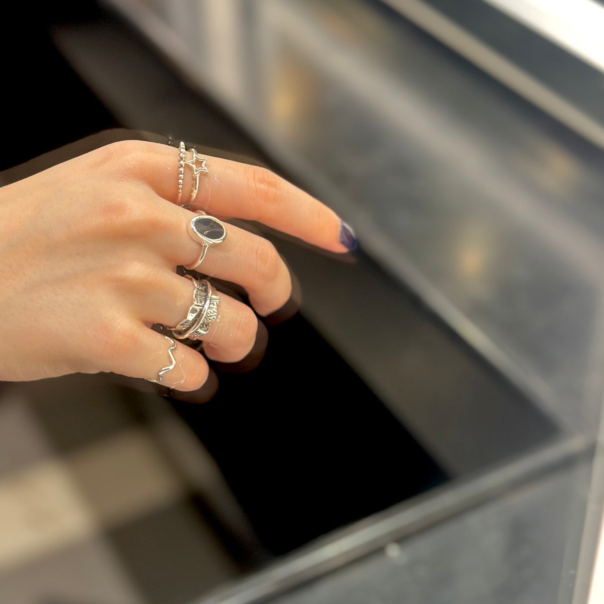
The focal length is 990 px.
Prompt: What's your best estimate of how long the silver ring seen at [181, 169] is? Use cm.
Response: around 2.0 cm

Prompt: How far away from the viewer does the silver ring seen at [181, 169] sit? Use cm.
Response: around 30.9 cm

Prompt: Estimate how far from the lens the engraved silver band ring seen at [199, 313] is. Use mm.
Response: around 298 mm

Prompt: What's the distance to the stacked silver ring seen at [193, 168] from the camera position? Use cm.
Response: around 31.1 cm

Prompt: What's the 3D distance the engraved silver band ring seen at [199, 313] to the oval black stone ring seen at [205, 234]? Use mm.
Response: around 24 mm

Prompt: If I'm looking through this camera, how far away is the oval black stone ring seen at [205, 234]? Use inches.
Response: around 11.7 in

